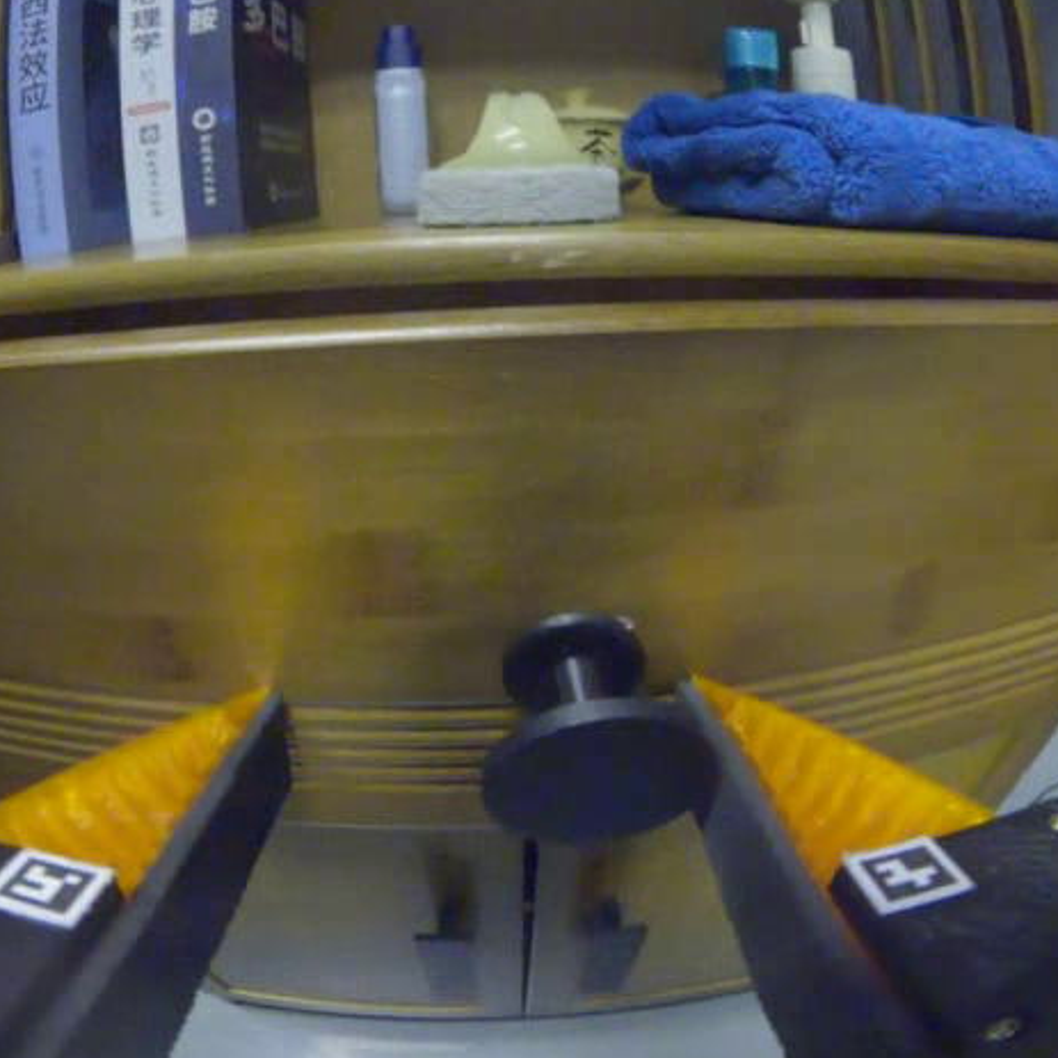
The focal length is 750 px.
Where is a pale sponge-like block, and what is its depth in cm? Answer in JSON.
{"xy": [563, 193], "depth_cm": 23.9}
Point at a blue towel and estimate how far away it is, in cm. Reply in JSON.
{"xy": [816, 158], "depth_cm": 21.4}
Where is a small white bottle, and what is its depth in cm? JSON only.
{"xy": [401, 67], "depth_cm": 39.9}
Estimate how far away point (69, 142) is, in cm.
33.3
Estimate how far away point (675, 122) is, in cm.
30.7
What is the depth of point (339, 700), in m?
0.145
